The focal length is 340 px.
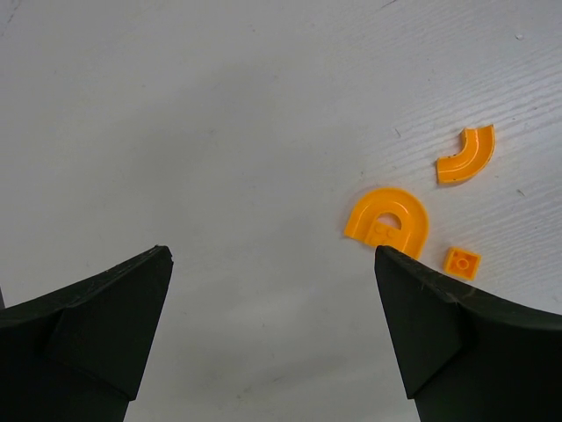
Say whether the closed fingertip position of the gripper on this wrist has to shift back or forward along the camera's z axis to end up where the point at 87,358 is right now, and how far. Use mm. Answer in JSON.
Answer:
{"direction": "back", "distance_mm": 60}

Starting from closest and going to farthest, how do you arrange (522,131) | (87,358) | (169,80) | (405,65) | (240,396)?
(87,358)
(522,131)
(405,65)
(240,396)
(169,80)

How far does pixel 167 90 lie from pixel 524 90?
0.811ft

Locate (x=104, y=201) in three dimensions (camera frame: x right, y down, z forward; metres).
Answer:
(-0.149, -0.012, 0.284)

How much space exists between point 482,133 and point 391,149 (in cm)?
5.3

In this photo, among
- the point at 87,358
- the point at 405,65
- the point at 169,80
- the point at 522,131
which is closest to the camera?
the point at 87,358

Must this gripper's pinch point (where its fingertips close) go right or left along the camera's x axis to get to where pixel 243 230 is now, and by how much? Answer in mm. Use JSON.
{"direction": "left", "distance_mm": 23}

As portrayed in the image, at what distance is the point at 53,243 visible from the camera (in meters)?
0.297

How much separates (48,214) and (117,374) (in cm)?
25.6

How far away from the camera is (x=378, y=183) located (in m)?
0.223

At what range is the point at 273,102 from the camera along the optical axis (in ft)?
0.807

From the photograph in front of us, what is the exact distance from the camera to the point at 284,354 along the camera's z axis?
236 millimetres

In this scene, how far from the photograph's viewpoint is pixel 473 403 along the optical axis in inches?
2.92

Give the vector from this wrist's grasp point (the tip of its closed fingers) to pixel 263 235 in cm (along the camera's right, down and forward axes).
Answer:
(-0.8, -0.3, 9.4)

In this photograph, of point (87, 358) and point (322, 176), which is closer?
point (87, 358)

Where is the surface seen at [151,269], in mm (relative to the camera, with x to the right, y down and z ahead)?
(-51, 20, 131)

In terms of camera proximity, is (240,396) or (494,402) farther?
(240,396)

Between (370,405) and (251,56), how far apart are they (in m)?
0.254

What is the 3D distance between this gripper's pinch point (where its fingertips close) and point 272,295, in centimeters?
9.9

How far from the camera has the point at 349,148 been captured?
23.0cm

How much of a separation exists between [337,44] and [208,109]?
10.4 cm

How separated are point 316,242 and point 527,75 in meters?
0.162

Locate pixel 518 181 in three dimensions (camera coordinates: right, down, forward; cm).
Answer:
(13.9, -2.0, 20.1)

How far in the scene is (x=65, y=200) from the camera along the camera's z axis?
0.969ft

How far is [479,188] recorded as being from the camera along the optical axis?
0.678ft

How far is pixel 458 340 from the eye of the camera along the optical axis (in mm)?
78
